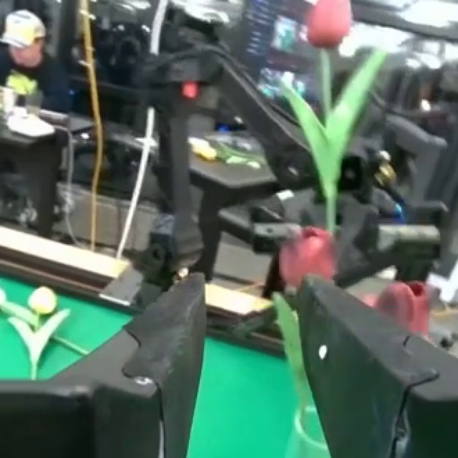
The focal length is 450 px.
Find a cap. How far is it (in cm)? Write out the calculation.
Location: (24, 25)
Edge pixels: (20, 46), (29, 11)
Apparent size = √((29 - 20)² + (46 - 11)²) = 36 px
Real size ≈ 19.7 cm
Distance = focal length · real size / apparent size = 450 · 19.7 / 36 = 246.2 cm
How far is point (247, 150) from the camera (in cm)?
136.7
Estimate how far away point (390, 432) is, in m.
0.06
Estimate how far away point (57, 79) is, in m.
2.63
